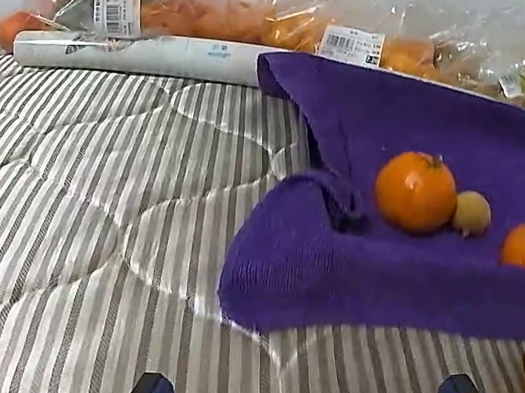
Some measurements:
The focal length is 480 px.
Determine the physical width of the large orange at (416,192).
It's about 0.043 m across.
Which one is farther, camera-wise: the purple towel or the large orange at (416,192)?
It's the large orange.
